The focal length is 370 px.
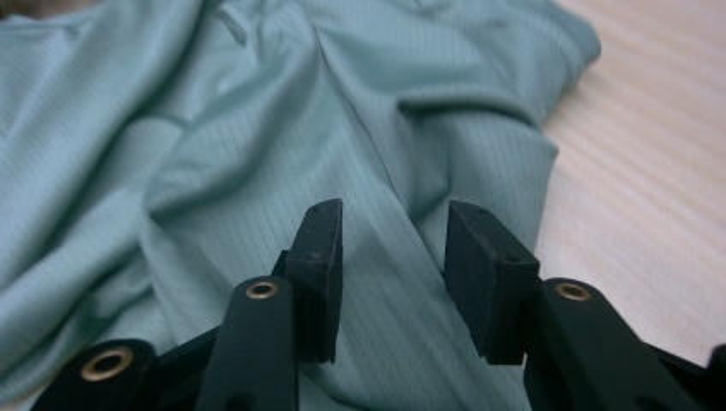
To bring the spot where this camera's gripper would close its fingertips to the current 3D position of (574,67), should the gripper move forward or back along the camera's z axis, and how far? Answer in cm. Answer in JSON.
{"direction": "forward", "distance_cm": 2.6}

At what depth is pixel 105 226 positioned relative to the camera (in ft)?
0.433

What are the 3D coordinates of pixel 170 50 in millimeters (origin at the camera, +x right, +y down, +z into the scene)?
(-98, -79, 189)

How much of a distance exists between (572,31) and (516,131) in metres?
0.066

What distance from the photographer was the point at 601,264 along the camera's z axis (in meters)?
0.122

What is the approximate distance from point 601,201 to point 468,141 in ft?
0.187

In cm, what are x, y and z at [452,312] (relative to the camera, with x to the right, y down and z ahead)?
(2.3, 2.8, 9.6)

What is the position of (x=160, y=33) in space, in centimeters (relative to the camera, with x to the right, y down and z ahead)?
(-10.6, -9.0, 19.3)

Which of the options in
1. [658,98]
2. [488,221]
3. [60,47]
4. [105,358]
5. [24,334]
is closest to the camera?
[105,358]

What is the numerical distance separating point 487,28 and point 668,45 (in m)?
0.077

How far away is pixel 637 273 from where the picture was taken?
119 millimetres

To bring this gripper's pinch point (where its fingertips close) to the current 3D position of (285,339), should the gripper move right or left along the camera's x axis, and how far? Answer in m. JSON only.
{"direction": "left", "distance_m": 0.021}

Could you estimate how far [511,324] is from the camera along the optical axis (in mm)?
72

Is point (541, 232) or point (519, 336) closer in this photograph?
point (519, 336)

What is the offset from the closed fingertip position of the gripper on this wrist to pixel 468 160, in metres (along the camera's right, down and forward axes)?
(0.024, -0.021, 0.003)

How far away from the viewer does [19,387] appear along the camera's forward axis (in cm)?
11.2

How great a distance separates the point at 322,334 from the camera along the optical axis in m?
0.072

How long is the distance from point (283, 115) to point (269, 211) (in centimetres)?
4.2

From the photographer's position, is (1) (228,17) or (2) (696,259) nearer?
(2) (696,259)

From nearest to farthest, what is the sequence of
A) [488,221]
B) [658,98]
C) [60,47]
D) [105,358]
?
[105,358]
[488,221]
[658,98]
[60,47]

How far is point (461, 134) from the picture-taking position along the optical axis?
0.119m

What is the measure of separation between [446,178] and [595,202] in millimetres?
56

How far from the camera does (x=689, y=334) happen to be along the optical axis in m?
0.110

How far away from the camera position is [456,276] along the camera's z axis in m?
0.090

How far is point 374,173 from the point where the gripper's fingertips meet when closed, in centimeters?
1.7

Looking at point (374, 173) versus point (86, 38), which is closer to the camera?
point (374, 173)
